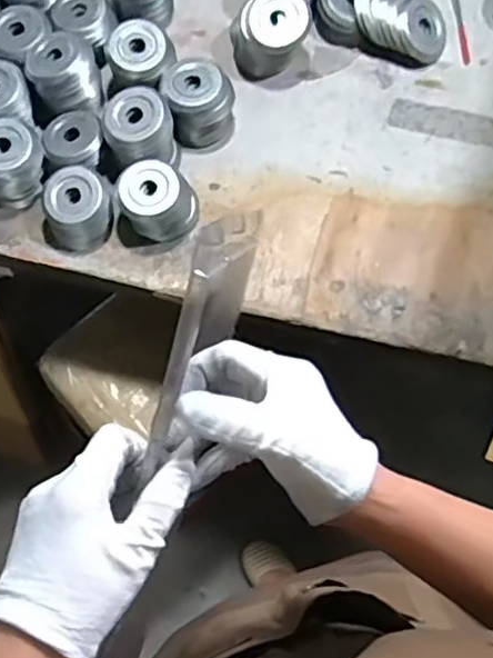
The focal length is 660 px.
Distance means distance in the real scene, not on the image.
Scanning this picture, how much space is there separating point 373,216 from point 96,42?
0.470 meters

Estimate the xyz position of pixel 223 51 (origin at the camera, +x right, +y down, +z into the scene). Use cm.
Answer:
(-4.5, -41.0, 107.3)

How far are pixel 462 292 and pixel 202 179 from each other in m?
0.381

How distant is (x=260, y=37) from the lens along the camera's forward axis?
0.998 m

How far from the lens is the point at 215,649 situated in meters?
0.502

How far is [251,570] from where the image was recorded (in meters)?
1.435

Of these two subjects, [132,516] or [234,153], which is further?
[234,153]

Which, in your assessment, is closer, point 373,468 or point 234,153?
point 373,468

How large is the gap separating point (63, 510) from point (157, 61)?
80.5 centimetres

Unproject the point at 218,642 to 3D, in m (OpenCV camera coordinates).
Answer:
(-0.024, 0.256, 0.507)

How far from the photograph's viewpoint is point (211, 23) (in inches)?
42.98

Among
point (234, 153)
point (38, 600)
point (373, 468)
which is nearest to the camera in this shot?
point (38, 600)

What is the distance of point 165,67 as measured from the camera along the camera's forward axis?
97.8cm

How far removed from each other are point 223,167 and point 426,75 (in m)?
0.339

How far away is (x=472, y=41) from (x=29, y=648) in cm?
106.8

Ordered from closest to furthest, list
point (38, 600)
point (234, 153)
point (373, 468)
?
point (38, 600)
point (373, 468)
point (234, 153)

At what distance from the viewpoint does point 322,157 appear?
98.5 cm

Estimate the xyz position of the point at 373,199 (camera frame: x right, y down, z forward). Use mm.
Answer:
(164, -166, 957)

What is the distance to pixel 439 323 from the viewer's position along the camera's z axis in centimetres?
89.3

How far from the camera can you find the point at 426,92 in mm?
1053

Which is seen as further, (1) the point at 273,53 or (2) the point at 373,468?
(1) the point at 273,53

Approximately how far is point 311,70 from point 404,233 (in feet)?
1.000

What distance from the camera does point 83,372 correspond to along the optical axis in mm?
1057
